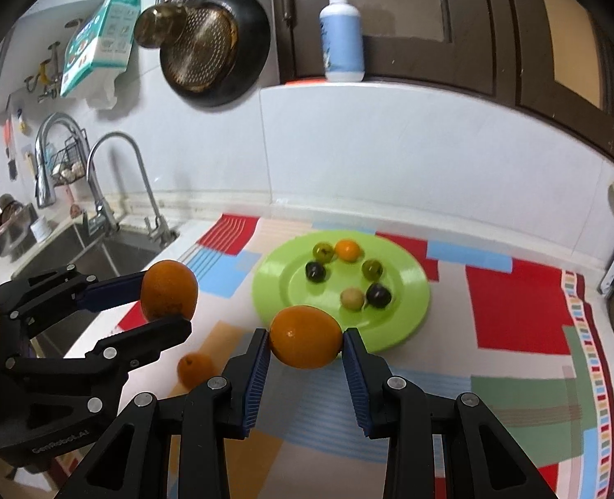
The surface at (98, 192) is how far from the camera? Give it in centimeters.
Along the camera's viewing axis, the surface at (98, 192) is 49.5 cm out.
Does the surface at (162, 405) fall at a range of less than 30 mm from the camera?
No
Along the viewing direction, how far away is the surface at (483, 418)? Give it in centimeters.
The surface at (483, 418) lies at roughly 5.0 cm from the camera.
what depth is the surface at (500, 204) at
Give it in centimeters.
Looking through the camera, the surface at (500, 204) is about 30.6 cm away.
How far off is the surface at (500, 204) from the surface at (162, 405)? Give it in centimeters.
The estimated distance from the surface at (500, 204) to the surface at (162, 405) is 44.3 cm.
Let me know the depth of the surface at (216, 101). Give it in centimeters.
Seen from the camera, the surface at (216, 101) lies at a depth of 35.2 cm.
